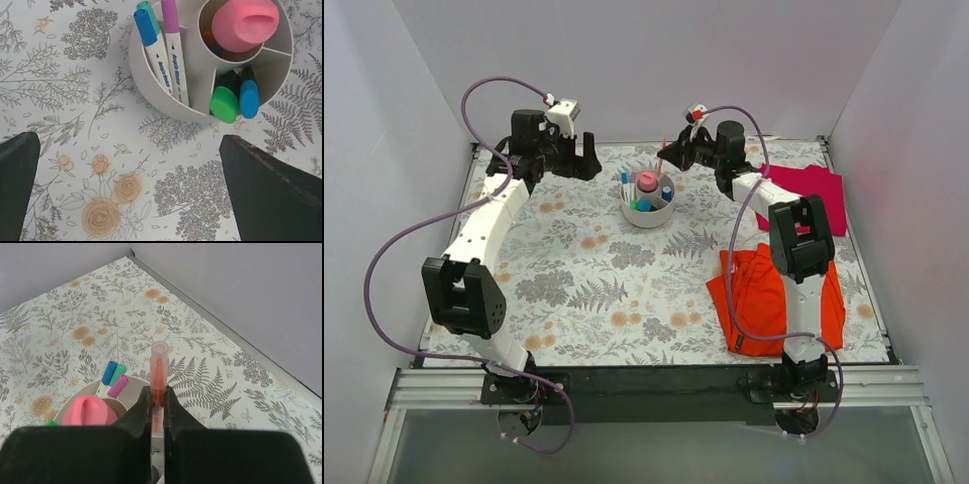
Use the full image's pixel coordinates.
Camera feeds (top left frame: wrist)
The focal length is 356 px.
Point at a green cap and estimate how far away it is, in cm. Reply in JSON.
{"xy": [222, 102], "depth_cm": 29.2}
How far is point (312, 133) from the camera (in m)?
0.432
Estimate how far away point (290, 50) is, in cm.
33.6
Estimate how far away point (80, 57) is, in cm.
39.2
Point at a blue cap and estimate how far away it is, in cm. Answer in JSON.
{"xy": [248, 98], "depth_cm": 29.9}
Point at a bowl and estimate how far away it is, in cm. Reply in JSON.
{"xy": [148, 72], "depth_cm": 30.9}
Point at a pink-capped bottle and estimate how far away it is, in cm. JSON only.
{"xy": [248, 23], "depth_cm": 25.9}
